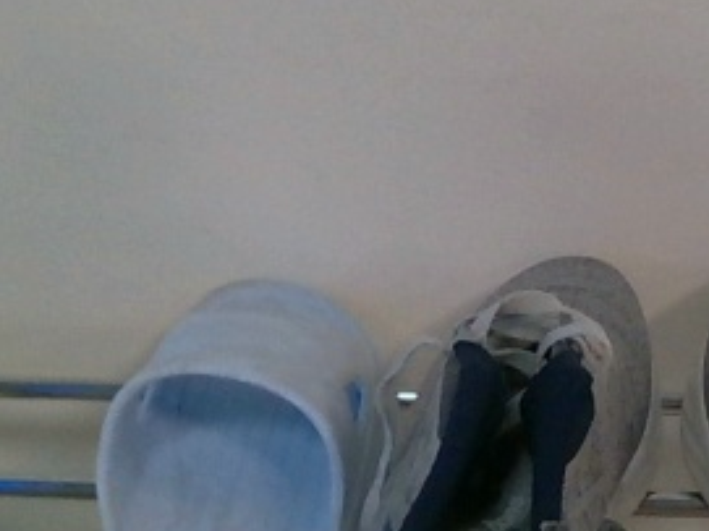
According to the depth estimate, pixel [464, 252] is 45 cm from the camera.
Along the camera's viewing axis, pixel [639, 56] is 39 cm out.
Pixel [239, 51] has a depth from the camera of 42 cm.
